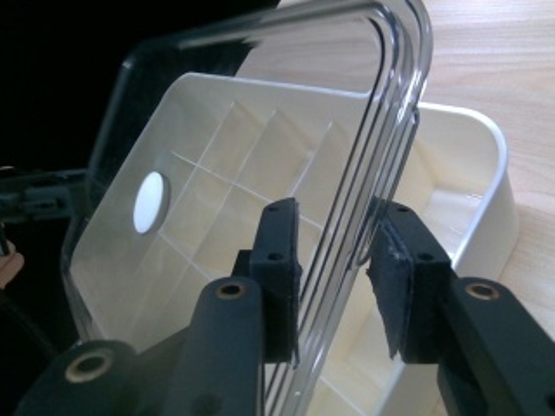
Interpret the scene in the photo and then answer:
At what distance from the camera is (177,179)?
0.330 m

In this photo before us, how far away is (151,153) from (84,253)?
0.101 metres

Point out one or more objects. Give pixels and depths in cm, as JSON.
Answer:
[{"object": "box", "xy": [465, 200], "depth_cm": 20.6}]

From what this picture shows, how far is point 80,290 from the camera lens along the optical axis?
302 millimetres

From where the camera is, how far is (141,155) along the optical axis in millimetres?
340

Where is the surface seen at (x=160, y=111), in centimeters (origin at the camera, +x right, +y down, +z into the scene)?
(-10.2, -8.5, 33.8)

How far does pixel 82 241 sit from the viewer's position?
0.322 m

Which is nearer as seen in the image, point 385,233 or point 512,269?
point 385,233

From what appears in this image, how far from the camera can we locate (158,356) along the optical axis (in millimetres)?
63

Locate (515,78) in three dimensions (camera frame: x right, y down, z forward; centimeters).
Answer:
(14.4, -7.8, 21.6)

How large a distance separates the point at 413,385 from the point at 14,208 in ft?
0.960

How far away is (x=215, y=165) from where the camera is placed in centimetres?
31.1

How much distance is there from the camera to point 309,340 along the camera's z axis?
100mm

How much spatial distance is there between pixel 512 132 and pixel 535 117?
14 millimetres

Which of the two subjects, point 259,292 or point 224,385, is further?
point 259,292

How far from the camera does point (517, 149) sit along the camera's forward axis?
0.202 metres

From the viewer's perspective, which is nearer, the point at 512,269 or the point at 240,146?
the point at 512,269
